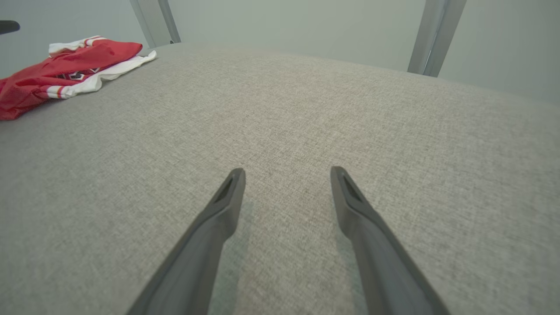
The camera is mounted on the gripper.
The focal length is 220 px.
Using depth, how far is the garment seen at 65,70 from pixel 168,171 (m)?
Around 0.279 m, point to point.
The garment seen at 65,70 — depth (m)?
The garment seen at 65,70 sits about 0.275 m away.
What's the depth of pixel 302,209 in this frame (m)?
Pixel 302,209 sits about 0.112 m away.
Which has more distance from the camera: pixel 56,93 or pixel 268,166?
That's pixel 56,93.
From where the camera stands, is pixel 266,176 or pixel 83,88 closer?
pixel 266,176
Of pixel 440,285 and pixel 168,171, which one is farther from the camera?
It's pixel 168,171.
how far is it pixel 440,285 to pixel 268,166
Measure in m.
Roughly 0.100 m in a straight line.
What is the direct line distance between pixel 302,209 and pixel 266,176 (m)?
I get 0.032 m.
